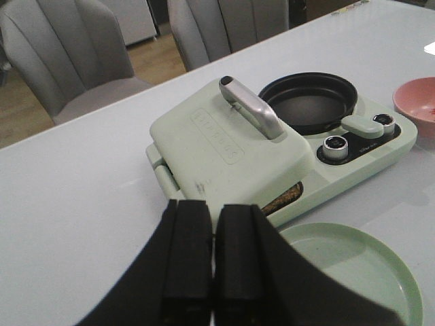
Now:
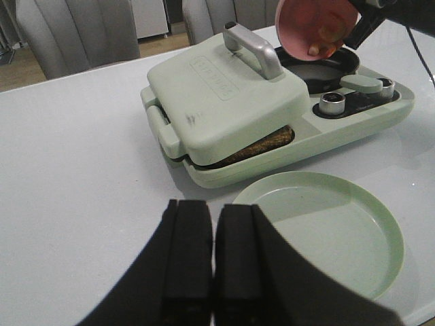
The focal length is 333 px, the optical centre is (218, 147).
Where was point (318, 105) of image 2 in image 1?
[322, 149]
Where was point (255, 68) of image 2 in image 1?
[256, 125]
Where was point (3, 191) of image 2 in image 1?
[25, 266]
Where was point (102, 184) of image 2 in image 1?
[120, 249]
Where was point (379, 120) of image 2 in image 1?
[384, 160]
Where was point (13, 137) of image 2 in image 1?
[26, 200]
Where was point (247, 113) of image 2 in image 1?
[255, 180]
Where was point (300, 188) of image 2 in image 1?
[314, 239]
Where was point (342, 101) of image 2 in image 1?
[346, 146]
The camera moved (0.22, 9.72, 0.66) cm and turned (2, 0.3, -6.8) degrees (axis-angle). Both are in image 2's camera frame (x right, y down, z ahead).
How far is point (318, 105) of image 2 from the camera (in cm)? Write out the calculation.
Same point in image 1: (322, 149)
Lens distortion: small
With the camera's turn undone = (322, 149) rotated by (-2, -0.3, 6.8) degrees = (319, 173)
Parallax in y = 173 - 105 = 68 px
Pixels from centre = 173 - 147 = 26 px
Depth = (focal length × move down - pixels from centre × move ahead) / parallax = (333 × 9.72 - 26 × 0.66) / 68 = (3236.76 - 17.16) / 68 = 3219.6 / 68 = 47.3 cm
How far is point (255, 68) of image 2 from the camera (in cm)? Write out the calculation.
Same point in image 1: (256, 125)
Lens distortion: small
With the camera's turn undone = (256, 125) rotated by (-2, -0.3, 6.8) degrees = (256, 141)
Parallax in y = 141 - 68 = 73 px
Pixels from centre = 141 - 147 = -6 px
Depth = (focal length × move down - pixels from centre × move ahead) / parallax = (333 × 9.72 - (-6) × 0.66) / 73 = (3236.76 - (-3.96)) / 73 = 3240.72 / 73 = 44.4 cm
